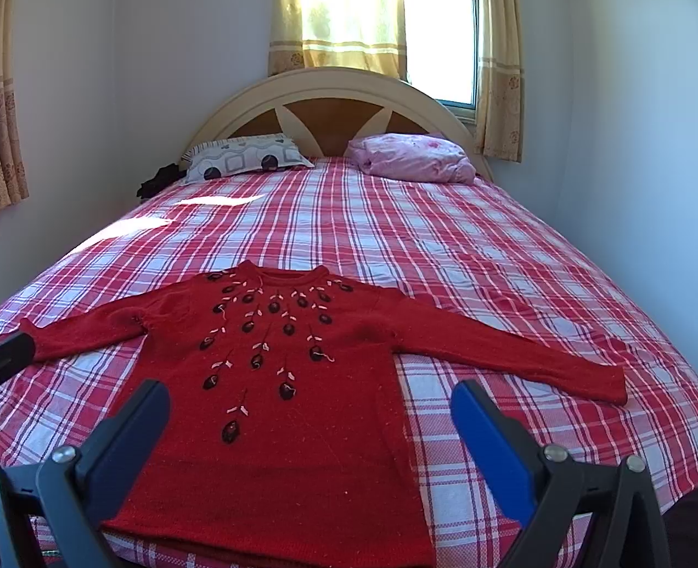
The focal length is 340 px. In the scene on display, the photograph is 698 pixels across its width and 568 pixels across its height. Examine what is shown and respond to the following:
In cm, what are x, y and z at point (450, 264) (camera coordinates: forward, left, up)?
(73.3, -22.8, 4.3)

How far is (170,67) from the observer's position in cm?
156.3

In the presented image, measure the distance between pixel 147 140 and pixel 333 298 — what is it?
199.2 centimetres

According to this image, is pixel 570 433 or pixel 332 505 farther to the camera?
pixel 570 433

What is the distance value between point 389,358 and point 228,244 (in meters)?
0.509

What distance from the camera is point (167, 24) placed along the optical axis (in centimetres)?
140.7

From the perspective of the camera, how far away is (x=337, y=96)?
1.676 m

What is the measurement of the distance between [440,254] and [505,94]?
1.509 meters

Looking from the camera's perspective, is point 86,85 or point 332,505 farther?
point 86,85

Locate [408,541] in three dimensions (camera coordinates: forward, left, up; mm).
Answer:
(233, -61, -228)

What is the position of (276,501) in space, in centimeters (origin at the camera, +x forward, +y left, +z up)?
(26.4, 6.3, -20.5)

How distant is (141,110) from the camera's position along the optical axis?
1.672 m

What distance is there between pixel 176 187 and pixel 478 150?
1647 mm

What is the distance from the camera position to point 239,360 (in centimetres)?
43.1

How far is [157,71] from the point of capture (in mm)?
1559

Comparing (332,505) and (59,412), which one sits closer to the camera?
(332,505)

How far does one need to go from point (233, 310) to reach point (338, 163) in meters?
1.352

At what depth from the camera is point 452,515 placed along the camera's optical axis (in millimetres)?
260

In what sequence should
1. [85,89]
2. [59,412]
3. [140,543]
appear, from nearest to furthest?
[140,543] < [59,412] < [85,89]

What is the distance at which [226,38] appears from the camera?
1515mm

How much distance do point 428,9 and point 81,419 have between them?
7.649 feet

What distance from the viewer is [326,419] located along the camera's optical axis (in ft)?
1.165

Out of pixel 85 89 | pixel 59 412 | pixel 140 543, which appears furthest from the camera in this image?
pixel 85 89
